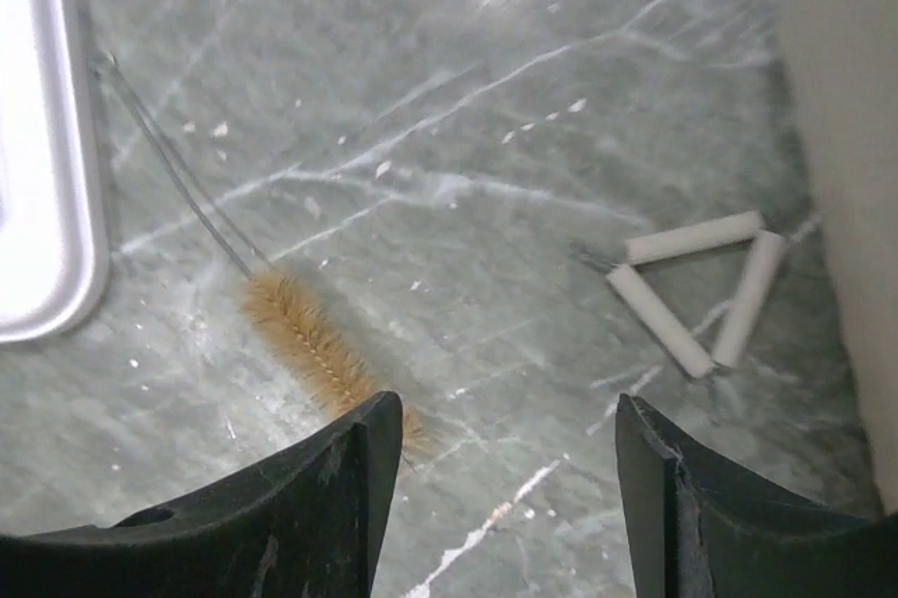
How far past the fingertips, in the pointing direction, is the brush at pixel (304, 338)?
0.069 m along the approach axis.
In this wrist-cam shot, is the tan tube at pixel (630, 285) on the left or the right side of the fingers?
Right, no doubt.
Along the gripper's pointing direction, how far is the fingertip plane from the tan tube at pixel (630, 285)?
About 0.088 m along the axis.
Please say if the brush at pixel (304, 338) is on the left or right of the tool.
Easy: left.
